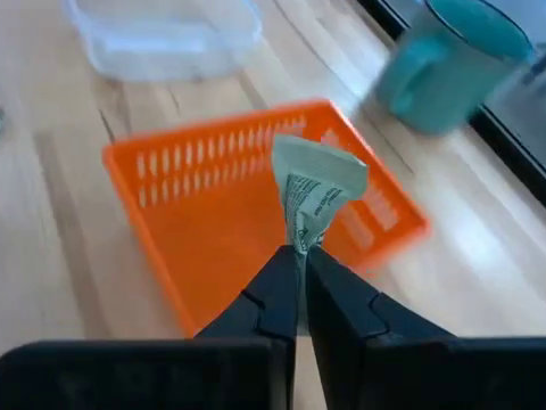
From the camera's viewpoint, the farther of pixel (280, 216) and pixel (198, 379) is pixel (280, 216).
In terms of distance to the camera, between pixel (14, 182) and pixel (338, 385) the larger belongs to pixel (14, 182).
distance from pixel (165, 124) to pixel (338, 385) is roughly 23.7 centimetres
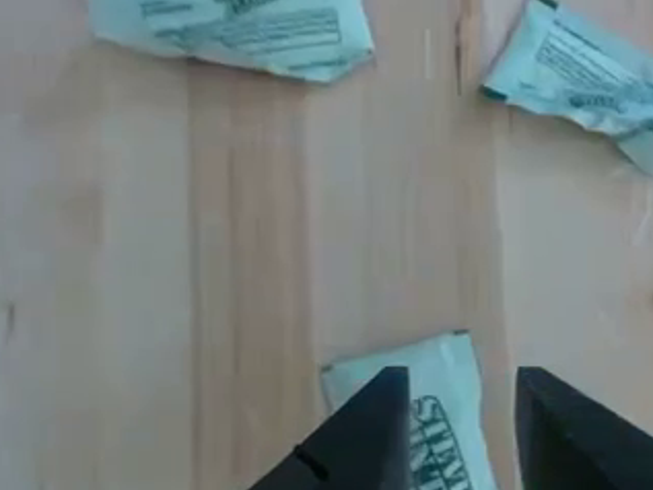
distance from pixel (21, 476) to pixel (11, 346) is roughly 2.7 centimetres
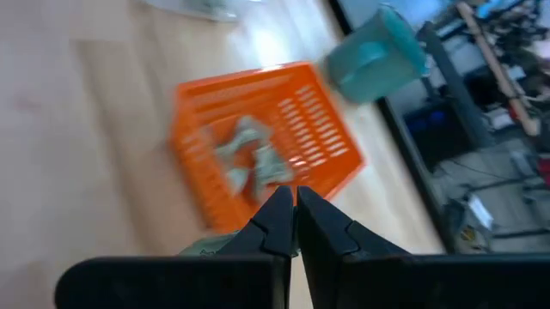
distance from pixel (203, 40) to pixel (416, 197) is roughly 37.4 centimetres
